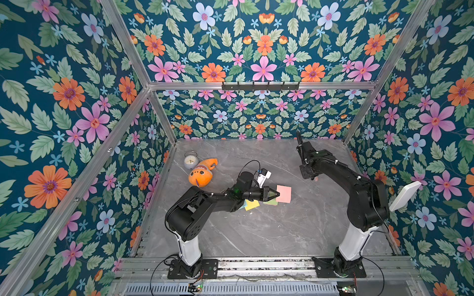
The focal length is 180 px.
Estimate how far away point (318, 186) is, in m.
1.01
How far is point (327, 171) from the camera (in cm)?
62.9
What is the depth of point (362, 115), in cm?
108.6
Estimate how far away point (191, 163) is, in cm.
105.2
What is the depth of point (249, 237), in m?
0.84
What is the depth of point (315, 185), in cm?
101.1
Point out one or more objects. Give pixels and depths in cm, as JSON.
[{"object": "small white alarm clock", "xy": [191, 159], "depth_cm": 106.9}]
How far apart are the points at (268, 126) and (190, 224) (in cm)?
84.6
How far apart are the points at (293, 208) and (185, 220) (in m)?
0.60
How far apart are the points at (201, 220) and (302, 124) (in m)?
0.92
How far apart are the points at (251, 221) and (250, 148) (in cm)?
47.3
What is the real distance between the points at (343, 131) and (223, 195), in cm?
97.2
